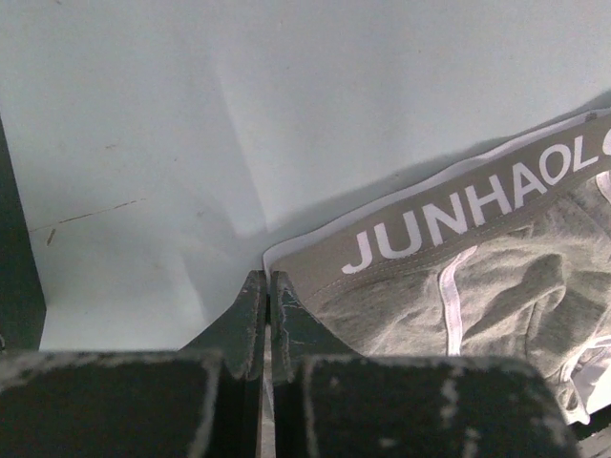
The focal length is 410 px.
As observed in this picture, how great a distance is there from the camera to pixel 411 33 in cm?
14.0

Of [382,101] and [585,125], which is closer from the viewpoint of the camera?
[382,101]

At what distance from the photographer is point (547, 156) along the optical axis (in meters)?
0.19

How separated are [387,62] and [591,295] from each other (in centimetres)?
18.1

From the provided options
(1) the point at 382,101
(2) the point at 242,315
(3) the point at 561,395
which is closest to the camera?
(2) the point at 242,315

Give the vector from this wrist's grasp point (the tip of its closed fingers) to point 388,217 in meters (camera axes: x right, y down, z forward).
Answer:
(0.046, -0.024, 0.019)

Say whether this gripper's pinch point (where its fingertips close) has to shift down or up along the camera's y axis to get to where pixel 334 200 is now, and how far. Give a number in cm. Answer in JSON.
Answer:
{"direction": "up", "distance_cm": 3.0}

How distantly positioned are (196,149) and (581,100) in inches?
6.64

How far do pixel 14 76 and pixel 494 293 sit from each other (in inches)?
8.57

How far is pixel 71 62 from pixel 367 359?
4.37 inches

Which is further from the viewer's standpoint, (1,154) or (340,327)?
(340,327)

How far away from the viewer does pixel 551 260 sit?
22.1 centimetres

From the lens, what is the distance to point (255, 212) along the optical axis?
14.7 cm

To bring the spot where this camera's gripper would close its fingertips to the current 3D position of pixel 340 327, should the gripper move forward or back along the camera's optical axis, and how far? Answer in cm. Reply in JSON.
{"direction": "forward", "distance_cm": 2.9}

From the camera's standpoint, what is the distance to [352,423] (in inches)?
1.24

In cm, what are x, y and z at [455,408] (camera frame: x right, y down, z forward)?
(1.2, 1.4, 3.3)

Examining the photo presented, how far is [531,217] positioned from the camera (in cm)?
19.6

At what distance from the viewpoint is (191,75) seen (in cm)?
11.8

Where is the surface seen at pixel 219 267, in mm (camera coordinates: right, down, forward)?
(-33, 14, 152)

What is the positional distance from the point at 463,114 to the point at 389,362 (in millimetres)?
151

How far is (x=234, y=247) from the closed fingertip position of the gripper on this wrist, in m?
0.02

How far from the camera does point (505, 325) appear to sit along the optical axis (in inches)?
8.97

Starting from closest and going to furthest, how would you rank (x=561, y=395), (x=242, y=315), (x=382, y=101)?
(x=242, y=315) < (x=382, y=101) < (x=561, y=395)

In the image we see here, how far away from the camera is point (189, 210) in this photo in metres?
0.14

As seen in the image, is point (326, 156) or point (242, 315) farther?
point (326, 156)

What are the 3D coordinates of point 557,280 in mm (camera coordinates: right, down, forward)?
(131, 27, 224)

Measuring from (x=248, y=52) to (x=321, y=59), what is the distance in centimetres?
2.4
